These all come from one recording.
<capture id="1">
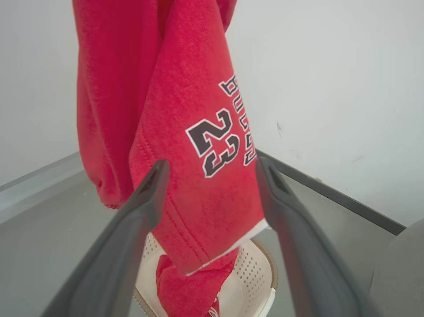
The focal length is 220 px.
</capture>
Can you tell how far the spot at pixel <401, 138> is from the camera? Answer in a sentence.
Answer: It's 597 mm away.
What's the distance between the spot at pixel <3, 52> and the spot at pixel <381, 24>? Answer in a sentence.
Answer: That's roughly 907 mm.
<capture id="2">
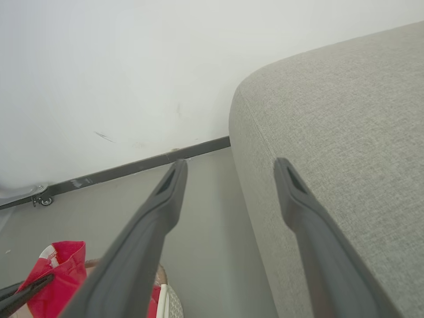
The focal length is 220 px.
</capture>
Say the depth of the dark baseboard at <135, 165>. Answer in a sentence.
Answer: That's 850 mm.
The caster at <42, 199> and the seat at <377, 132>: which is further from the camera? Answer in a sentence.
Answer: My answer is the caster.
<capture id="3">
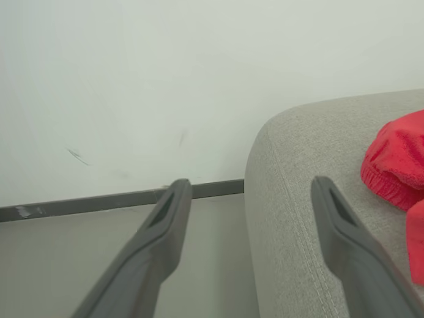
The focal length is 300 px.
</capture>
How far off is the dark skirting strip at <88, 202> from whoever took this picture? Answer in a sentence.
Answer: I'd say 879 mm.
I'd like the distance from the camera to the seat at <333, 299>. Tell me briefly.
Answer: 201 mm, roughly.
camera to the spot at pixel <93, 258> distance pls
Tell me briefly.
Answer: Maybe 740 mm.
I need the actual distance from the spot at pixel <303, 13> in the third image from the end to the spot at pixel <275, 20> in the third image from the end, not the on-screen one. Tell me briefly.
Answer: Best guess: 89 mm.
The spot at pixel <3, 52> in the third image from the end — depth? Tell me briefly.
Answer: 494 mm, roughly.
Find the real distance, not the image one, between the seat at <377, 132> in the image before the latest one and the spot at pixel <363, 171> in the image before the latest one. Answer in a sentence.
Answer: My estimate is 46 mm.
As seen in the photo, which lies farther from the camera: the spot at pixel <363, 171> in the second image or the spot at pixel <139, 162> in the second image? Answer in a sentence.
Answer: The spot at pixel <139, 162> in the second image is further away.
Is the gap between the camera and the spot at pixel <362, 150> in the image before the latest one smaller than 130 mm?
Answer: No.
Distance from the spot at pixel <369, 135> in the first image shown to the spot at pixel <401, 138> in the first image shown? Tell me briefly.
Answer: ~74 mm
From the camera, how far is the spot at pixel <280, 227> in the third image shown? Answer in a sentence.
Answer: Its depth is about 301 mm.
